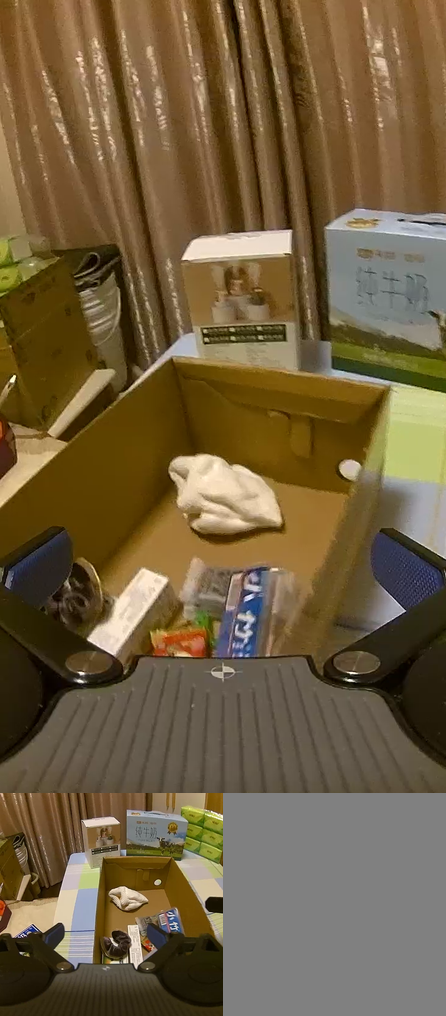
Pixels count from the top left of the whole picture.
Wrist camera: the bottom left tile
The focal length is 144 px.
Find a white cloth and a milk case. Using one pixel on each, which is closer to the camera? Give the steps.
White cloth: at (128, 899), depth ≈ 39.3 cm
Milk case: at (156, 834), depth ≈ 55.8 cm
Compare the depths: 39.3 < 55.8
Closer: white cloth
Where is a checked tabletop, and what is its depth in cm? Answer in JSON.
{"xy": [79, 890], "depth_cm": 49.6}
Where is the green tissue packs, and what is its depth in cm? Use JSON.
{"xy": [204, 832], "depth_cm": 56.9}
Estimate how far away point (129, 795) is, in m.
1.216
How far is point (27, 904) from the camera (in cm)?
83.9
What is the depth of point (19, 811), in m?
1.100
